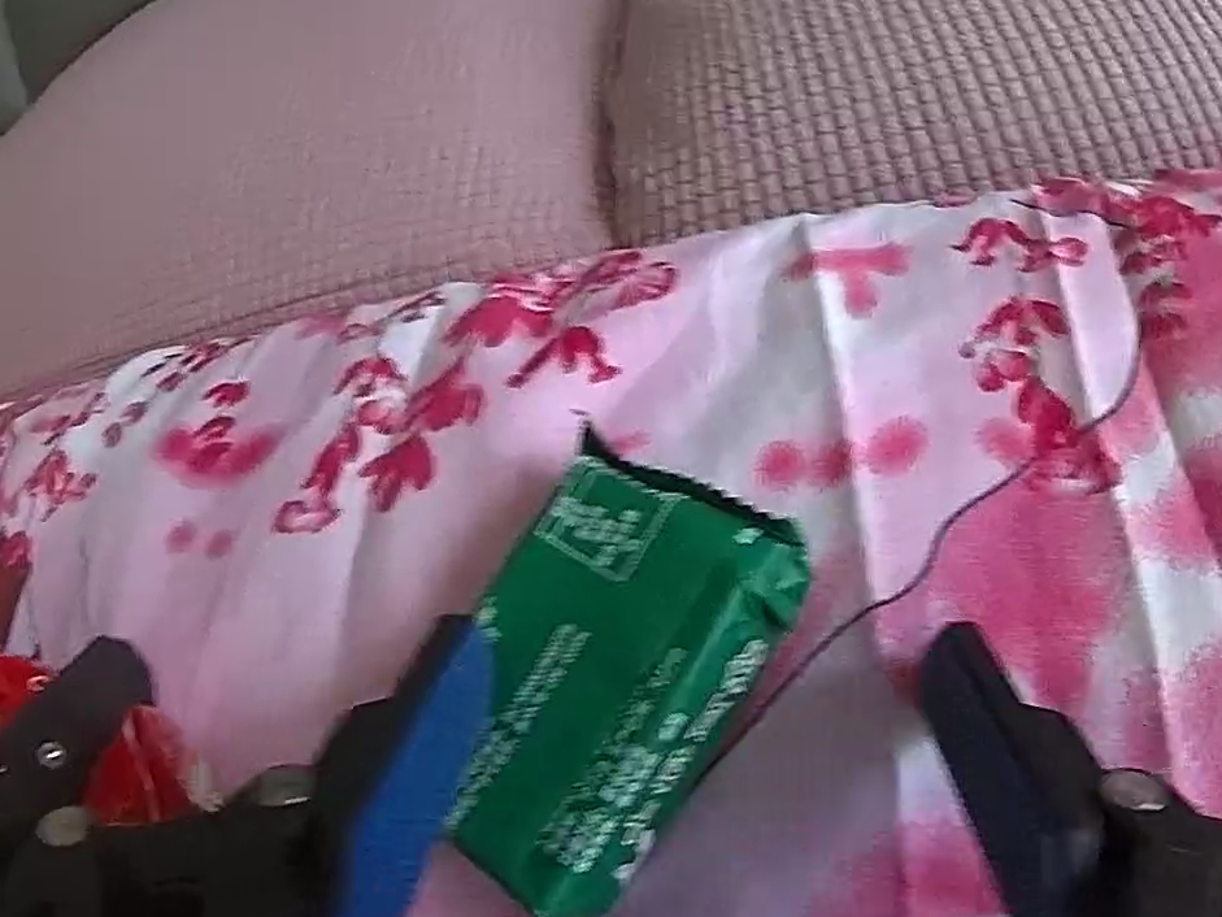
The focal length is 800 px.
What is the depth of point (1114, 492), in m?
0.131
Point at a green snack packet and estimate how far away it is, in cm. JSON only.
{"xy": [638, 612], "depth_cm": 11.8}
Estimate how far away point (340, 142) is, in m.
0.296
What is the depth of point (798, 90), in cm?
23.9
